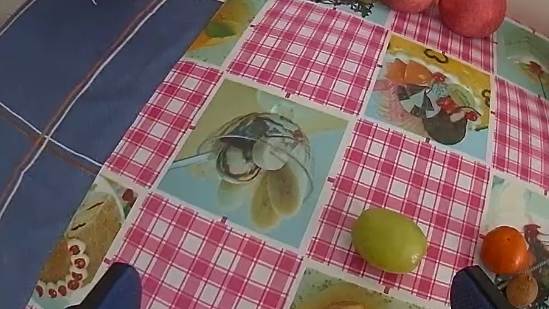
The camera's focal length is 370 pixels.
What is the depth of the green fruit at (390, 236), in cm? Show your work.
Actual span ~ 3.7 cm
Edges: (373, 265), (403, 215)
Span in the image = sqrt((403 - 373)**2 + (265 - 215)**2) = 58 px
Distance = focal length * actual span / span in the image = 370 * 3.7 / 58 = 23.6 cm
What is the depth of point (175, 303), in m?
0.227
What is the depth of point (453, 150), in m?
0.296
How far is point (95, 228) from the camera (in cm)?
24.7
